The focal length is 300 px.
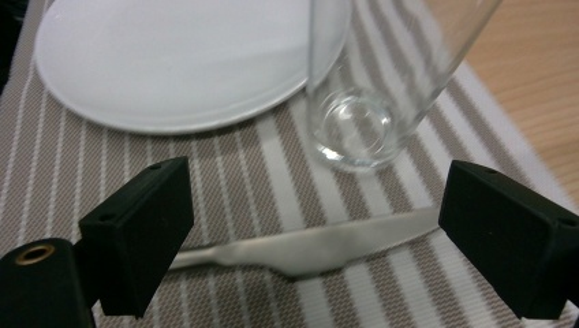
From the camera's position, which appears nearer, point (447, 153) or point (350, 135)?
point (350, 135)

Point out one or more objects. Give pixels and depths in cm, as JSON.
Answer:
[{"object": "table knife", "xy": [307, 246], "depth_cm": 13.8}]

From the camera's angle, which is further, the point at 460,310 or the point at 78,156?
the point at 78,156

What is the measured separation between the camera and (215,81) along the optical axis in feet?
0.61

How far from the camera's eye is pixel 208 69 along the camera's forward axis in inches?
7.63

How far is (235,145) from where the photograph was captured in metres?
0.17

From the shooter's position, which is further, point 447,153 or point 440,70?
point 447,153

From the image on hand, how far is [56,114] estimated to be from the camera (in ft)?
0.60

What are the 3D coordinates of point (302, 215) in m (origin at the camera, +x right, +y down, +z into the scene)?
(0.007, 0.026, 0.151)

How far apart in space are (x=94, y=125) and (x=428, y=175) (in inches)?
7.74

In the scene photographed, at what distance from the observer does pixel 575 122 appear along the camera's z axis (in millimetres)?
180

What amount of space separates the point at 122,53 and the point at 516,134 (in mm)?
256

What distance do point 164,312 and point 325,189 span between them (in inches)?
3.72

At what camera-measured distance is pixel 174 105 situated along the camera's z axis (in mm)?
173

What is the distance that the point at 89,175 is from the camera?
16.1 cm

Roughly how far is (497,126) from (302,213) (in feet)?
0.43

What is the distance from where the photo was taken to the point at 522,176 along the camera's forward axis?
6.35 inches

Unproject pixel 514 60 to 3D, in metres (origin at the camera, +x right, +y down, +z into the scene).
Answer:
(0.157, -0.073, 0.206)
